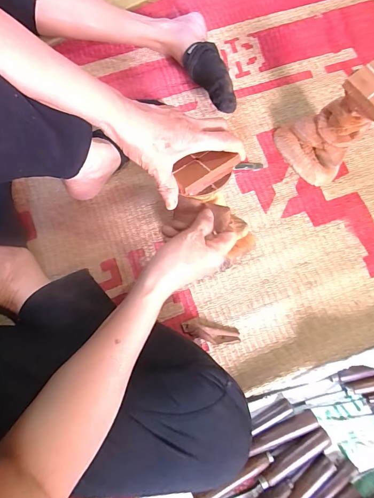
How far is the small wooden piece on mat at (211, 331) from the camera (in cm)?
47.7
